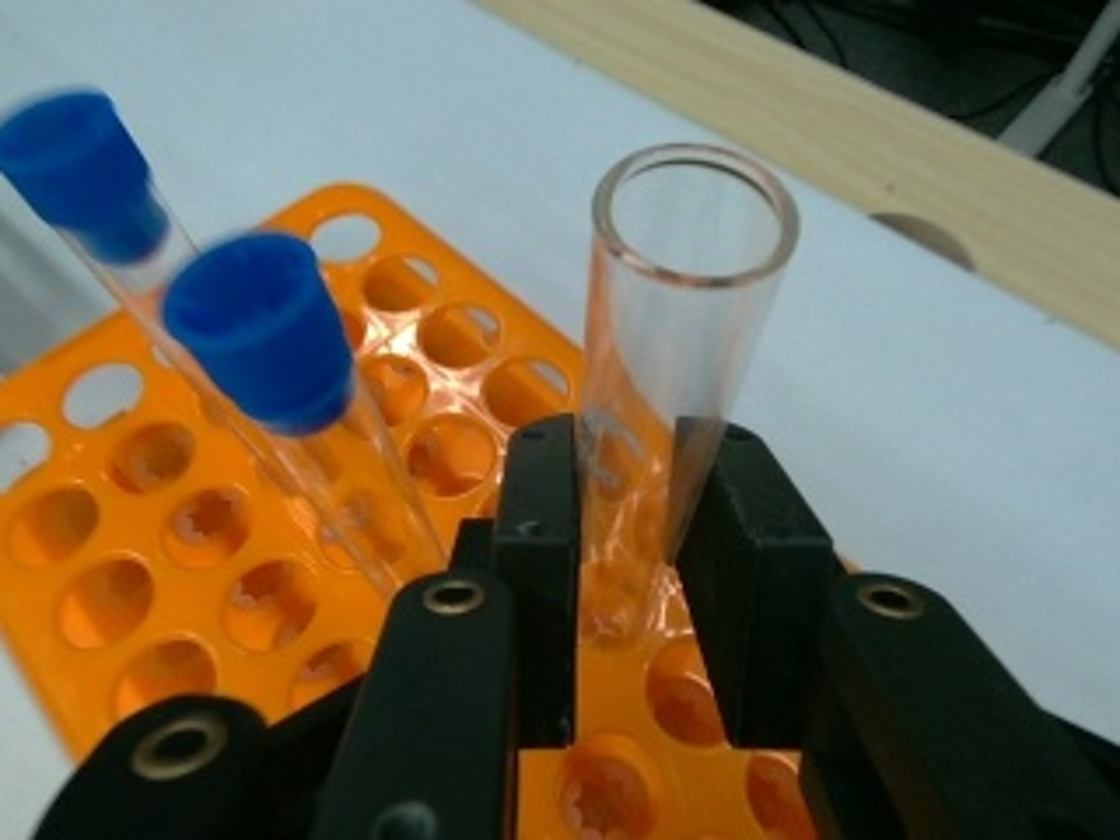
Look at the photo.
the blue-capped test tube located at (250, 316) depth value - 7cm
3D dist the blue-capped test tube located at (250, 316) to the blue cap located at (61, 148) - 4cm
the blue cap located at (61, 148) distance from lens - 9cm
